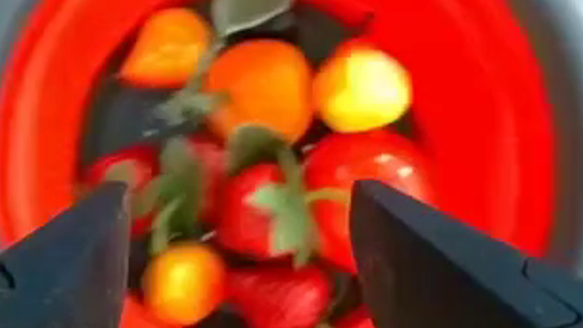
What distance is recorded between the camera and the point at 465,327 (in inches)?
3.04

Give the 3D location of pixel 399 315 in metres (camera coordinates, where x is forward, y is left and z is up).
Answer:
(0.093, -0.015, -0.021)

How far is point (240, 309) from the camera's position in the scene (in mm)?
232

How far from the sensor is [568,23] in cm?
21.4

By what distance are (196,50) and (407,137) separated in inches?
3.43

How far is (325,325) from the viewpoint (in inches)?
9.03

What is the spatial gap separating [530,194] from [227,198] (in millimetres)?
103

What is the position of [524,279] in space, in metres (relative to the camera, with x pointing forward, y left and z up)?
(0.075, -0.025, -0.012)

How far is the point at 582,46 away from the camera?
0.702ft

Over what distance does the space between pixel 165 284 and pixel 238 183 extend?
45 mm

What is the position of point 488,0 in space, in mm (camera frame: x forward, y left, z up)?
(223, -67, 56)

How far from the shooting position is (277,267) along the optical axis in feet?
0.752

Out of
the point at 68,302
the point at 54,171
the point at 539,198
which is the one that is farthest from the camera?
the point at 539,198

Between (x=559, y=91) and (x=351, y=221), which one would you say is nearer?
(x=351, y=221)

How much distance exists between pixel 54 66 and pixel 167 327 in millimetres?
99

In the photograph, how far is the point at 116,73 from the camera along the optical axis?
0.228 meters

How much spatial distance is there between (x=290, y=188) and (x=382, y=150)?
0.129 feet

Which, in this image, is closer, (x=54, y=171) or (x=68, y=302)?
(x=68, y=302)

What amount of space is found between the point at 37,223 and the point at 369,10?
0.477ft

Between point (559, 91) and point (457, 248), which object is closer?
point (457, 248)

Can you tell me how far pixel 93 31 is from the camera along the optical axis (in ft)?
0.673

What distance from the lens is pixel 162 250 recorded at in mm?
223

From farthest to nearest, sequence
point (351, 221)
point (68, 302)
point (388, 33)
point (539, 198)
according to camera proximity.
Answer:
point (388, 33), point (539, 198), point (351, 221), point (68, 302)
